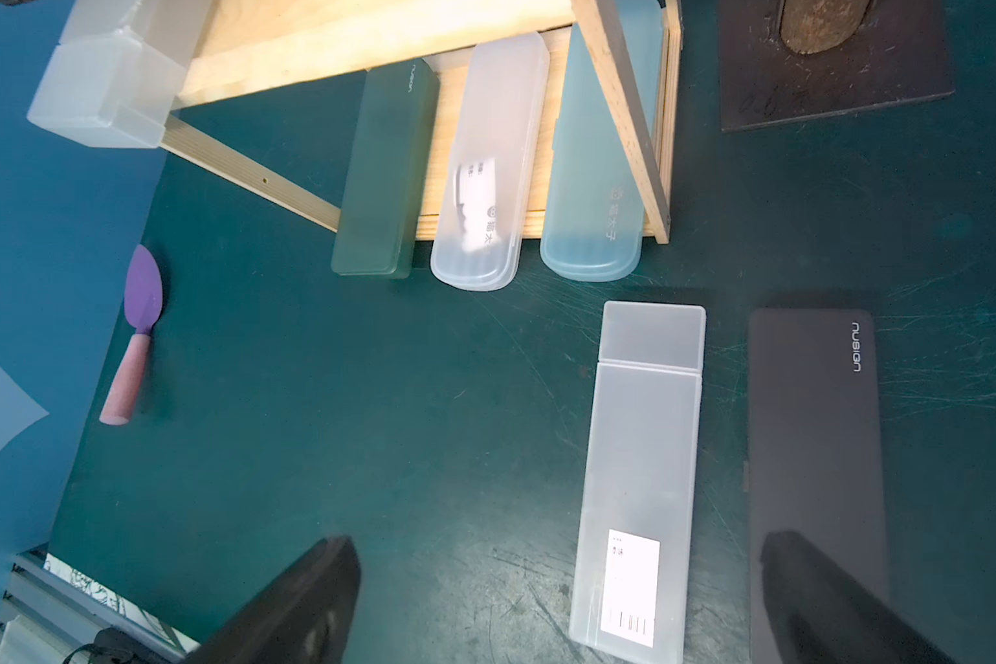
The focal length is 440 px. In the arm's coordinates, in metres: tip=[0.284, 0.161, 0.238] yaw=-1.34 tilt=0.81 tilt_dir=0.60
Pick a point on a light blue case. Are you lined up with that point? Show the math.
Light blue case: pixel (595, 209)
Where the gripper would land if lowered vertically: (665, 498)
Offset right in the image ≈ -0.034 m
Offset up in the image ≈ 0.188 m
Image right, in the arm's axes = (cos(yaw), sin(yaw)) = (cos(-1.34), sin(-1.34)) = (0.229, -0.973)
Image up, in the arm's axes = (-sin(yaw), cos(yaw)) = (0.973, 0.229)
Move = offset right · image right + offset up · image up = -0.034 · (0.229, -0.973) + 0.188 · (0.973, 0.229) = (0.175, 0.076) m
Target = tip + move = (0.284, 0.161) + (0.175, 0.076) = (0.459, 0.237) m
Distance to move = √(0.175² + 0.076²) = 0.191 m
Lined up (within 0.02 m)? 0.191 ≥ 0.02, so no
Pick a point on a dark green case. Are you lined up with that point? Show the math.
Dark green case: pixel (379, 212)
Where the gripper would land if lowered vertically: (665, 498)
Offset right in the image ≈ -0.231 m
Offset up in the image ≈ 0.221 m
Image right, in the arm's axes = (cos(yaw), sin(yaw)) = (cos(-1.34), sin(-1.34)) = (0.229, -0.973)
Image up, in the arm's axes = (-sin(yaw), cos(yaw)) = (0.973, 0.229)
Move = offset right · image right + offset up · image up = -0.231 · (0.229, -0.973) + 0.221 · (0.973, 0.229) = (0.162, 0.275) m
Target = tip + move = (0.284, 0.161) + (0.162, 0.275) = (0.446, 0.436) m
Distance to move = √(0.162² + 0.275²) = 0.319 m
Lined up (within 0.02 m)? 0.319 ≥ 0.02, so no
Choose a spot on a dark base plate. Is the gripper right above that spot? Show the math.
Dark base plate: pixel (888, 66)
Where the gripper would land if lowered vertically: (665, 498)
Offset right in the image ≈ 0.170 m
Offset up in the image ≈ 0.269 m
Image right, in the arm's axes = (cos(yaw), sin(yaw)) = (cos(-1.34), sin(-1.34)) = (0.229, -0.973)
Image up, in the arm's axes = (-sin(yaw), cos(yaw)) = (0.973, 0.229)
Move = offset right · image right + offset up · image up = 0.170 · (0.229, -0.973) + 0.269 · (0.973, 0.229) = (0.301, -0.104) m
Target = tip + move = (0.284, 0.161) + (0.301, -0.104) = (0.585, 0.057) m
Distance to move = √(0.301² + (-0.104)²) = 0.318 m
Lined up (within 0.02 m)? 0.318 ≥ 0.02, so no
